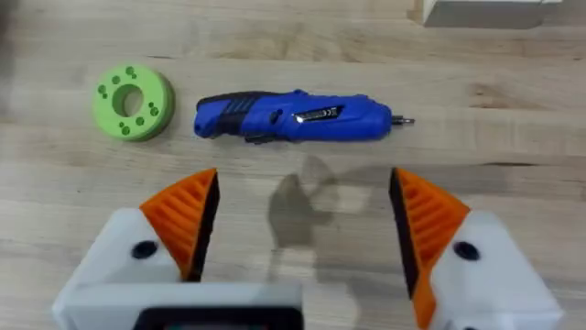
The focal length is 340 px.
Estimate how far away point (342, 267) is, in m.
0.35
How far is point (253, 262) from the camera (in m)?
0.36
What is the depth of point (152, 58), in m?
0.40
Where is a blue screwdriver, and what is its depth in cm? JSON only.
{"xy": [293, 117], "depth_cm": 33.1}
